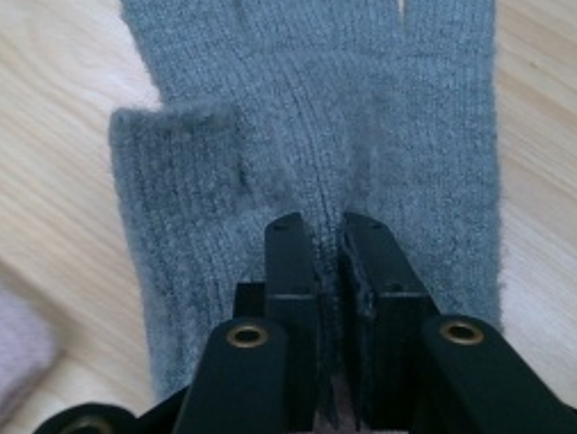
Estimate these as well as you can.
### How far is the spot at pixel (x=557, y=193) from me, looking through this camera?
[a] 202 millimeters
[b] 98 millimeters
a

### How far is the spot at pixel (x=233, y=261) from me, looking through this camera?
[a] 207 millimeters
[b] 99 millimeters
b

### How far is the spot at pixel (x=37, y=291) from me, looking through this camera?
[a] 333 millimeters
[b] 51 millimeters
[c] 96 millimeters
[d] 179 millimeters
d

### How far is the spot at pixel (x=133, y=60) from me, looking through this camera?
[a] 315 millimeters
[b] 141 millimeters
[c] 94 millimeters
[d] 210 millimeters
d

